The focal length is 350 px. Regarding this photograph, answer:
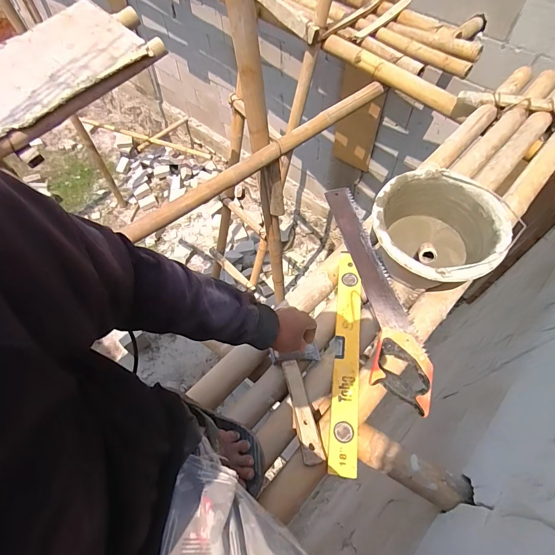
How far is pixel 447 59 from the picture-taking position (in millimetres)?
1418

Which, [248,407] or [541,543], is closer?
[541,543]

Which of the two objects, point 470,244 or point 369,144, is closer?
point 470,244

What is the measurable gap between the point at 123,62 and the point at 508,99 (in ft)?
4.332

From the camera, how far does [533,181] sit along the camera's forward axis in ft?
3.108

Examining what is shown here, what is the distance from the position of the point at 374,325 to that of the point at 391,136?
207.8 centimetres

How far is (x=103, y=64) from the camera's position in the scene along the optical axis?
1252mm

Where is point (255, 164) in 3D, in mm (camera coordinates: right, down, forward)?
(-78, -395, 1212)

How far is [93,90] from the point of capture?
120.9 cm

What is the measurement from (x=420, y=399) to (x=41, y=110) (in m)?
1.387

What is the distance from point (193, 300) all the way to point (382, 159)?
2.530 metres

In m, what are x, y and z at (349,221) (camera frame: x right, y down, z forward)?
(0.181, -0.142, 0.880)

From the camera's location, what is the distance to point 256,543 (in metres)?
0.339

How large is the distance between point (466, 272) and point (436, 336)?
7.496 feet

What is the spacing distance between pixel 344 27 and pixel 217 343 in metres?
1.530

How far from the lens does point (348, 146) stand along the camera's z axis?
2716mm

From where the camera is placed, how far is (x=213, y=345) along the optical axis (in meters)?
0.807

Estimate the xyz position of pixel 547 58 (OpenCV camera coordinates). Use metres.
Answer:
(1.259, -1.021, 1.623)

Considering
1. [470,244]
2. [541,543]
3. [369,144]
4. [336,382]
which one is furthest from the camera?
[369,144]

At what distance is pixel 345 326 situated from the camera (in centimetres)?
73.6

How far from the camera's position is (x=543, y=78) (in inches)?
46.76

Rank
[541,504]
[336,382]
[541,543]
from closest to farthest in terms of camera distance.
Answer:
[541,543] < [541,504] < [336,382]
